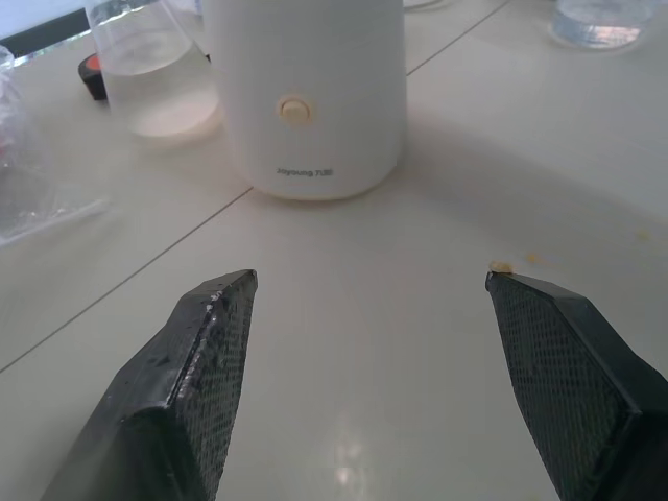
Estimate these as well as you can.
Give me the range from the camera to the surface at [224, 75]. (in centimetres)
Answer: ~24.8 cm.
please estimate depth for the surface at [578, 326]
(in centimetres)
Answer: ~6.8 cm.
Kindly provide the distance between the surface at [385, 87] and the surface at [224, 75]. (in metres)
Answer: ~0.099 m.
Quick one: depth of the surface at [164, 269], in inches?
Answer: ~11.2 in.
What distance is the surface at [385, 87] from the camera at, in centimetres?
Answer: ~25.9 cm.
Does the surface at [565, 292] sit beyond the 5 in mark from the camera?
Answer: No.
